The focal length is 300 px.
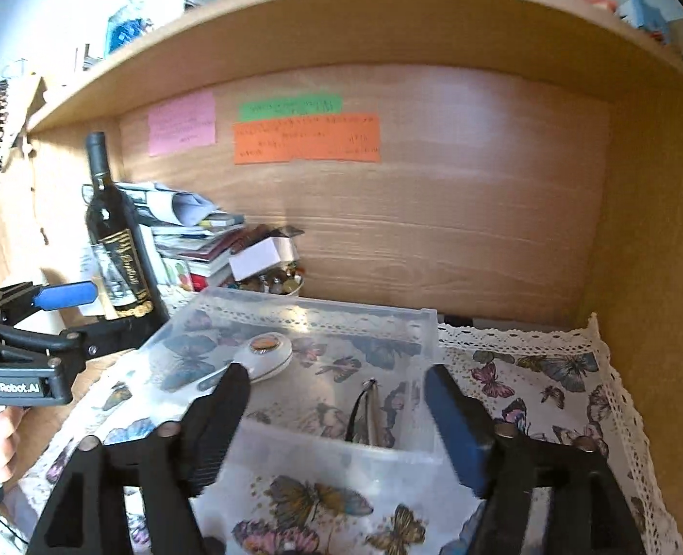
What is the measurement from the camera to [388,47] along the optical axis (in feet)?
0.74

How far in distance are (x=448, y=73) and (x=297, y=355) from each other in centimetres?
38.0

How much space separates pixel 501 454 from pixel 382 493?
6.34 inches

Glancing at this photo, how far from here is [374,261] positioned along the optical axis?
0.41m

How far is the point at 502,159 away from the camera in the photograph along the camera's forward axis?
0.31 metres

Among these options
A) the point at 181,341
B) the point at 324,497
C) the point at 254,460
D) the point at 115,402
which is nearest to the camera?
the point at 324,497

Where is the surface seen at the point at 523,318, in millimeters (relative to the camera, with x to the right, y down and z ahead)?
(274, 57, 389)

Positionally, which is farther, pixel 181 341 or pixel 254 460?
pixel 181 341

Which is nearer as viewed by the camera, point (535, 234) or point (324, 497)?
point (324, 497)

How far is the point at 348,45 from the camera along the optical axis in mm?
225

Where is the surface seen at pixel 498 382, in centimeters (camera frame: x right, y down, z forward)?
(17.1, 11.1, 27.8)

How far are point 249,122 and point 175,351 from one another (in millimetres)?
317

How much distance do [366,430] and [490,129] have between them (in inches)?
14.02

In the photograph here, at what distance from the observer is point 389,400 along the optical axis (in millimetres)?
270

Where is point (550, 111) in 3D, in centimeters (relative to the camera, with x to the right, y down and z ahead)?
(25.6, -20.9, 25.9)

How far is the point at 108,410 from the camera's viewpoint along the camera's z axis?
0.23m

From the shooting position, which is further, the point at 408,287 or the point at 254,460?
the point at 408,287

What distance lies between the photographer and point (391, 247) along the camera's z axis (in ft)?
1.31

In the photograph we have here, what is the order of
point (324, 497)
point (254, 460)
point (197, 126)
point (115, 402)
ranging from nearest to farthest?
point (324, 497) < point (254, 460) < point (115, 402) < point (197, 126)

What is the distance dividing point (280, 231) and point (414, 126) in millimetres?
222

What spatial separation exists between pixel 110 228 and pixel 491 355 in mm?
473

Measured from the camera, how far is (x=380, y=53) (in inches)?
9.81

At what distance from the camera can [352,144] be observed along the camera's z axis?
1.153 ft
